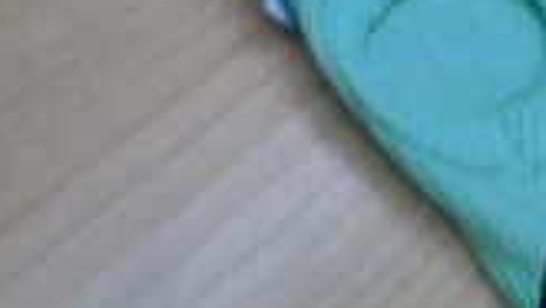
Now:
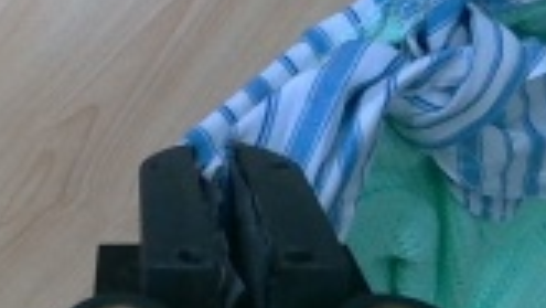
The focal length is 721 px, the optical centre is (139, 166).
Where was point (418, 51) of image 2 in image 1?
moved
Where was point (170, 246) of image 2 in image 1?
on the gripper
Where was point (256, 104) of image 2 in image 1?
moved
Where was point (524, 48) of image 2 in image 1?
moved
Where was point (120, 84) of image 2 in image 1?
out of view
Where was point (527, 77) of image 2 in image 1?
moved
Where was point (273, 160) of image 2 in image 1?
on the gripper
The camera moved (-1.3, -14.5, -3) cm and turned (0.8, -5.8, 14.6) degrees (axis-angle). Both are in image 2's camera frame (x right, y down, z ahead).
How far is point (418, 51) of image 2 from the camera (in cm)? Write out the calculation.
Match in image 1: it moved, so can't triangulate
Depth ≈ 10.3 cm
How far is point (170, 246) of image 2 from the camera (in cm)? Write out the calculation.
Match in image 1: it moves with the camera, so can't triangulate
Depth ≈ 7.8 cm
